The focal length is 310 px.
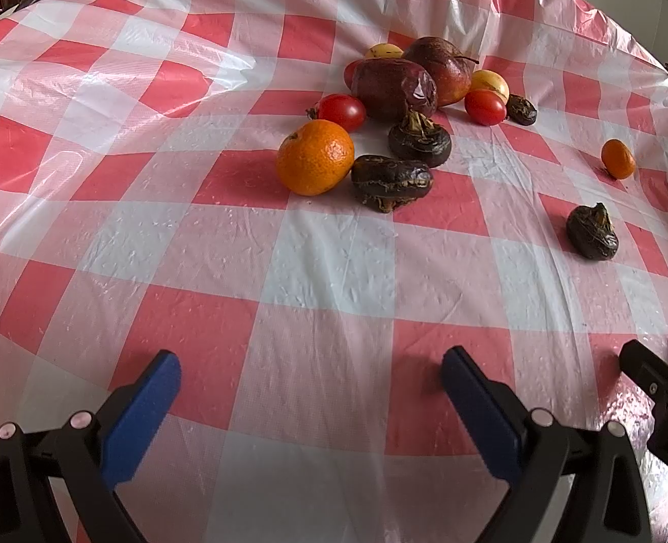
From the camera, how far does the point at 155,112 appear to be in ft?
0.720

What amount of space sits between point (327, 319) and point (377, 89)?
0.164 meters

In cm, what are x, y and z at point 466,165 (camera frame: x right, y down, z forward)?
(9.5, -7.4, 20.0)

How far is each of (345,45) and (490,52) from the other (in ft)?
0.532

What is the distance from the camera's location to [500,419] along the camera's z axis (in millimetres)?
69

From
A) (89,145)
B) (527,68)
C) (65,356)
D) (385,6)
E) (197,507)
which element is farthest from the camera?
(527,68)

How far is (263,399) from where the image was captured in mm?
107

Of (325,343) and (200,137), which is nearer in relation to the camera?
(325,343)

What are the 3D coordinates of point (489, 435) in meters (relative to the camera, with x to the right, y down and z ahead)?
(0.045, 0.047, 0.073)

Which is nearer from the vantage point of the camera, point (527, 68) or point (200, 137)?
point (200, 137)

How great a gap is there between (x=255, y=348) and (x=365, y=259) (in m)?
0.065

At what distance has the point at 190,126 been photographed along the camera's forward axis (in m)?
0.220

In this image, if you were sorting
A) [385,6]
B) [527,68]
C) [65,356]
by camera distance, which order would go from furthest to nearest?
[527,68], [385,6], [65,356]

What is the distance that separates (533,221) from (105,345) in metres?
0.251

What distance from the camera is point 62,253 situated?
0.139 meters

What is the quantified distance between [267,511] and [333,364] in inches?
2.44

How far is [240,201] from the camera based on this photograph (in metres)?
0.167

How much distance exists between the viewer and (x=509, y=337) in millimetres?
126

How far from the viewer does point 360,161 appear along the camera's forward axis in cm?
15.5

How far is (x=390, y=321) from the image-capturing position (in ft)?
0.424

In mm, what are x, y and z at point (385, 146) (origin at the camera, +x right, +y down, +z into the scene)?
(37, -87, 206)

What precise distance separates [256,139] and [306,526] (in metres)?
0.226
